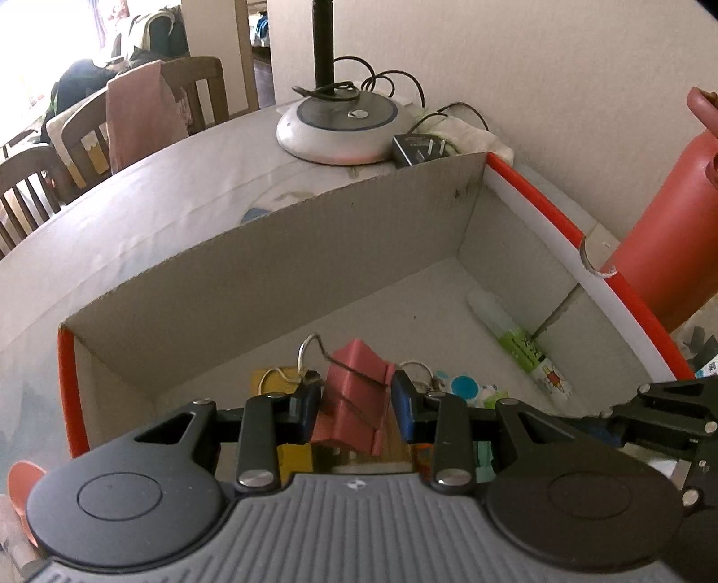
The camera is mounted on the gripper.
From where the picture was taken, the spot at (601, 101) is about 27.0 centimeters away.
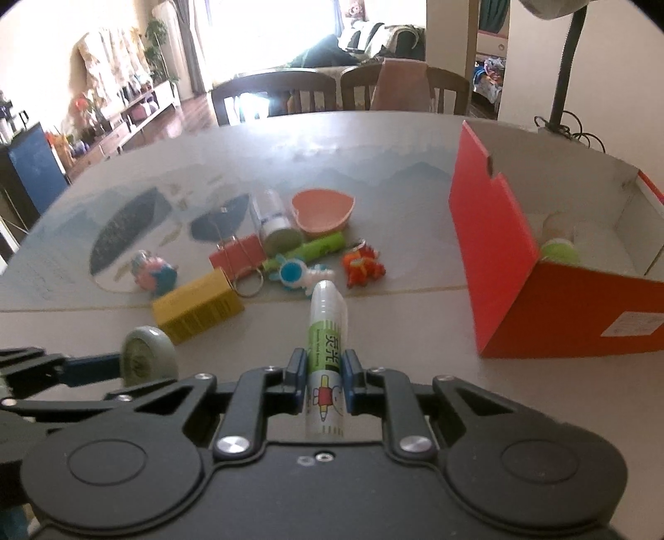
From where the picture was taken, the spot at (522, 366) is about 19.5 centimeters away.
